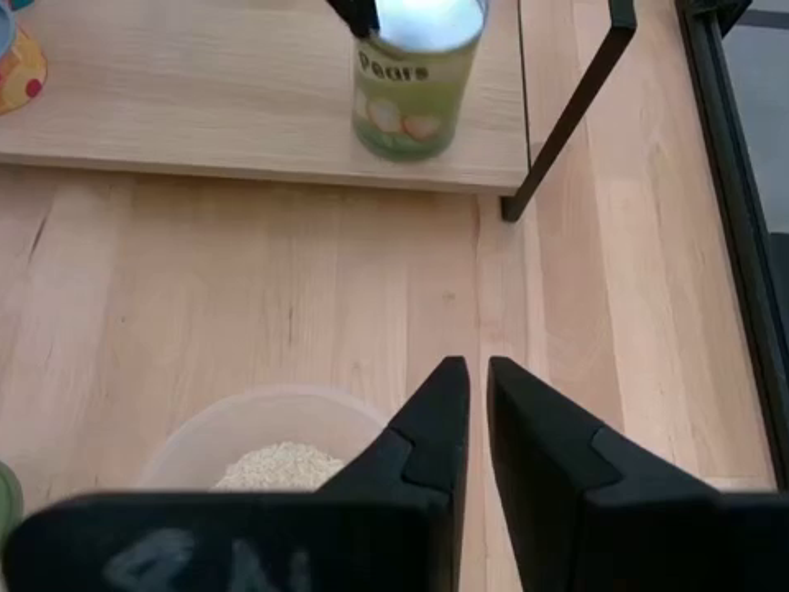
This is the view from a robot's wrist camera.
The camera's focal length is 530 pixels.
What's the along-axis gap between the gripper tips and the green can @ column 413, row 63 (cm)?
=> 18.5 cm
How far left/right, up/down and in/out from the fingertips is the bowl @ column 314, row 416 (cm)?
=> 7.5 cm left, 11.0 cm down and 15.6 cm forward
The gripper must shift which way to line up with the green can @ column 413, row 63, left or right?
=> left
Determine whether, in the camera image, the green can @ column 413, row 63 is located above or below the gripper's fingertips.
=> above
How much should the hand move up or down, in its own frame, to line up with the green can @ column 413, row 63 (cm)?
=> 7.1 cm up
